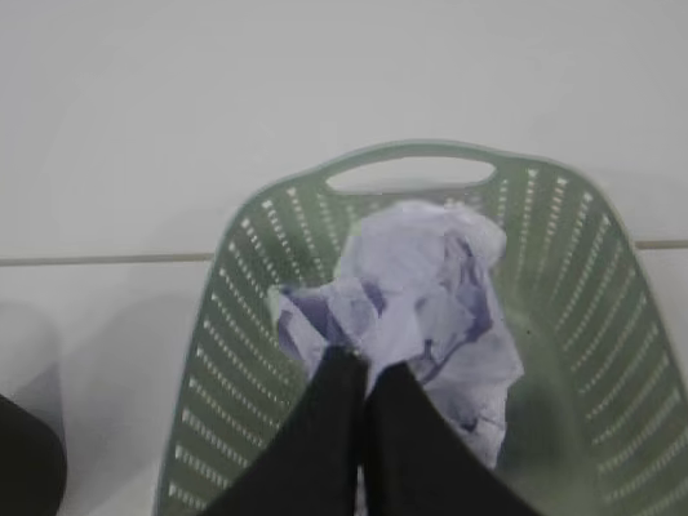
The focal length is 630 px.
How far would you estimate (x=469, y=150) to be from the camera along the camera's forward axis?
0.363 meters

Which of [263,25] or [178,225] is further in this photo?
[263,25]

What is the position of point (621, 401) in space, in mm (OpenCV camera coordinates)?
(102, 53, 235)

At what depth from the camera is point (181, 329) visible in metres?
0.338

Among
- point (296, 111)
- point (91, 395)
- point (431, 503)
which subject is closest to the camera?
point (431, 503)

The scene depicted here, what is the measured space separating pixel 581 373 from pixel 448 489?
0.216m

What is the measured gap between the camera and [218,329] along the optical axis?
24.3cm

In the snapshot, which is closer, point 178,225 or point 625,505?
point 625,505

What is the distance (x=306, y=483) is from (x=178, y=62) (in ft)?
1.439

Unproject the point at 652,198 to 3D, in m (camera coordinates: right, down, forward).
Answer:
(0.161, -0.031, 0.326)

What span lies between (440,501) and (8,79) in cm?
51.9

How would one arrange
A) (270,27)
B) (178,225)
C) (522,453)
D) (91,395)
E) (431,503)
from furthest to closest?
(270,27)
(178,225)
(91,395)
(522,453)
(431,503)

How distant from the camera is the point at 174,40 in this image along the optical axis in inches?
18.78

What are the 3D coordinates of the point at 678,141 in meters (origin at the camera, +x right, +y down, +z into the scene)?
(0.183, -0.064, 0.342)

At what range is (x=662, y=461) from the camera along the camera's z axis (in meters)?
0.200

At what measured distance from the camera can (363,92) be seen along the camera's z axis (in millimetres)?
411

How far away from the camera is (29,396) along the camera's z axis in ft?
1.088

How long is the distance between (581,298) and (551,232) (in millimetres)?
30

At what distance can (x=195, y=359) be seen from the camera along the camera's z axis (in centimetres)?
22.5

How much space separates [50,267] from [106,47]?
20.1 centimetres

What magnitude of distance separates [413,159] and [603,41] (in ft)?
0.485

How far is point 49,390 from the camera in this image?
0.332 m

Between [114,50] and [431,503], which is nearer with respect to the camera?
[431,503]
